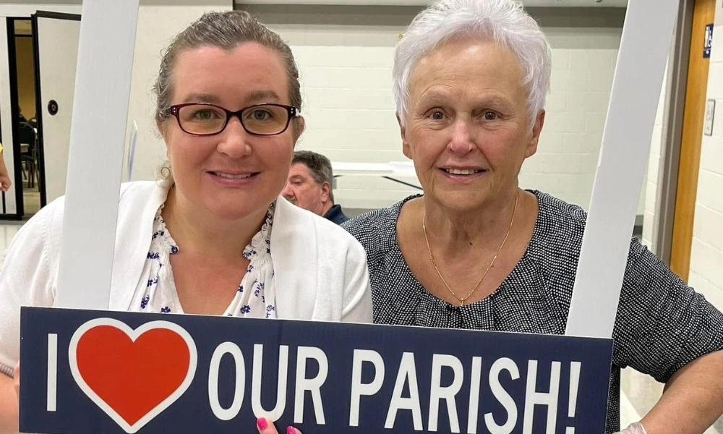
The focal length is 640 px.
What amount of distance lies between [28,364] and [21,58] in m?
12.4

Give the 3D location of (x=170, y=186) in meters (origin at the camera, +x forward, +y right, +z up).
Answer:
(1.12, -0.34, 0.05)

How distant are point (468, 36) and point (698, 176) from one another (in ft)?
12.3

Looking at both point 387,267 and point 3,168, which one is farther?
point 3,168

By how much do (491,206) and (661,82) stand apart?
0.63 m

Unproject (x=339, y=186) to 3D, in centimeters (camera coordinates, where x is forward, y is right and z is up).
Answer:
(688, -24, 33)

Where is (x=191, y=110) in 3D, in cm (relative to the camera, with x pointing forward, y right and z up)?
(90, -24, 15)

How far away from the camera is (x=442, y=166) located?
1.13m

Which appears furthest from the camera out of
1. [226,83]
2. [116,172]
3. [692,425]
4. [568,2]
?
[568,2]

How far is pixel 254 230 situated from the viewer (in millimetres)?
1105

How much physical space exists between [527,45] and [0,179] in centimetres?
422

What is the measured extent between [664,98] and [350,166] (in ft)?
8.89

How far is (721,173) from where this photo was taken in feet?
12.5

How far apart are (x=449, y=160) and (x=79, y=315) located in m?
0.66

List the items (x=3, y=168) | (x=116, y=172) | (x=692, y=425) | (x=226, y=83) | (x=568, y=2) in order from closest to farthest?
1. (x=116, y=172)
2. (x=226, y=83)
3. (x=692, y=425)
4. (x=3, y=168)
5. (x=568, y=2)

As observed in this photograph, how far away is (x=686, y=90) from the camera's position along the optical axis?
4.61 meters

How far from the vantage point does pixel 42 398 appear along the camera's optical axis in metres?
0.69

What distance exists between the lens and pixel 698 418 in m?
1.14

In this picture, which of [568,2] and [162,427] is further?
[568,2]

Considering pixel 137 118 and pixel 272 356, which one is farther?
pixel 137 118

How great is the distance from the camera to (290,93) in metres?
1.02

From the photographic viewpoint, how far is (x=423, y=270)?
50.7 inches

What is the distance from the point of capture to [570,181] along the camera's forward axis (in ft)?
22.3
